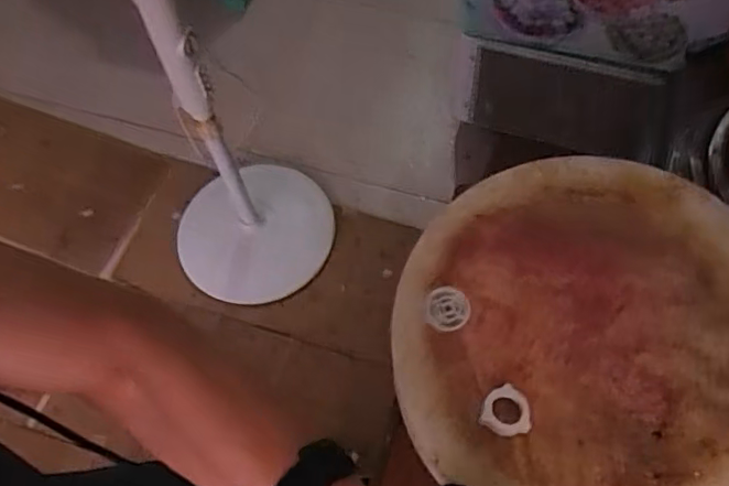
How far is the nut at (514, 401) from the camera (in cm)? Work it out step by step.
Edge pixels: (506, 383), (506, 438)
Actual size ≈ 5.3 cm
Size in pixels = 438 - 383 = 55 px
Focal length ≈ 650 px
Depth = focal length * actual size / size in pixels = 650 * 5.3 / 55 = 62.6 cm
